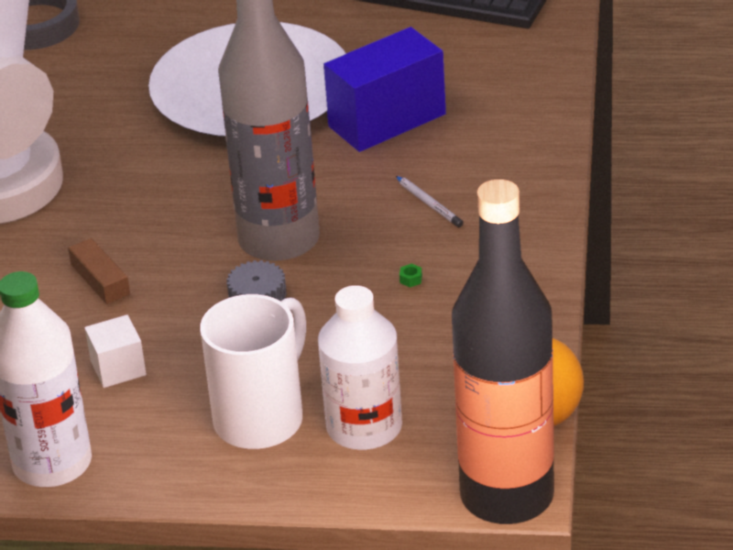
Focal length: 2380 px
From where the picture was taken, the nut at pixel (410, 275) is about 2.13 m away.
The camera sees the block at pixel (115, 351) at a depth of 2.02 m.
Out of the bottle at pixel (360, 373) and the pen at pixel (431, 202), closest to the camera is the bottle.
